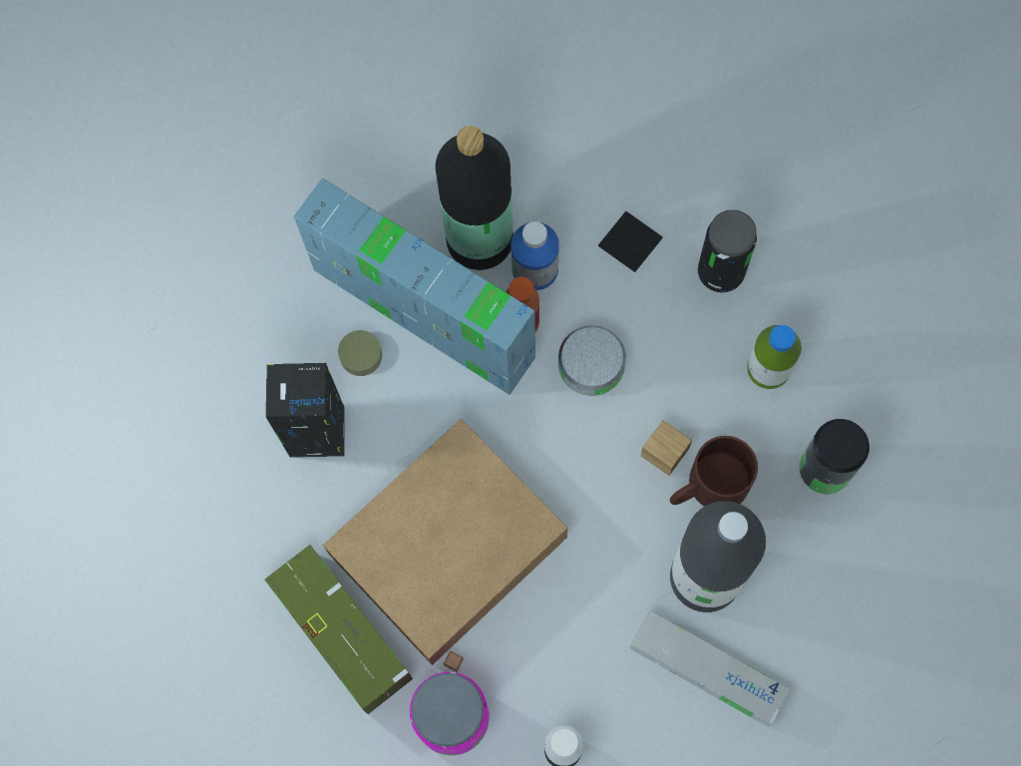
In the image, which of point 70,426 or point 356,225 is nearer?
point 356,225

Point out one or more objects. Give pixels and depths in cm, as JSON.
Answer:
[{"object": "box", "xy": [447, 541], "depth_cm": 201.5}]

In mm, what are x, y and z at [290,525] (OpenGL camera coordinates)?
(-273, -177, -2089)

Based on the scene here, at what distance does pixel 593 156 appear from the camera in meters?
2.22

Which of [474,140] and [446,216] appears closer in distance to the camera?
[474,140]

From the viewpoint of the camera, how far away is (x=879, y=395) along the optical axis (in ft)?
6.96

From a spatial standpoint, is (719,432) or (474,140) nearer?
(474,140)

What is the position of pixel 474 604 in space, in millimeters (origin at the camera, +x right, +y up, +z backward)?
(-43, -263, -1993)

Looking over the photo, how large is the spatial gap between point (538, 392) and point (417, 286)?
248 mm

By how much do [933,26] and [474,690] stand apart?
108.9cm

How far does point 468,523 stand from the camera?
2.02 m

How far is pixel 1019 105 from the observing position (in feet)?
7.32

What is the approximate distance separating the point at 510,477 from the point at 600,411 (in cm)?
16.3

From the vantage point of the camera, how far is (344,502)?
2096mm

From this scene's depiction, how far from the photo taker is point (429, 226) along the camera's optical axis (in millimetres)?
2197

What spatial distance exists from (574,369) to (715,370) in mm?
183

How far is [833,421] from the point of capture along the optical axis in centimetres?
198.9

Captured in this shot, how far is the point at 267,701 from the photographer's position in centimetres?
202.8
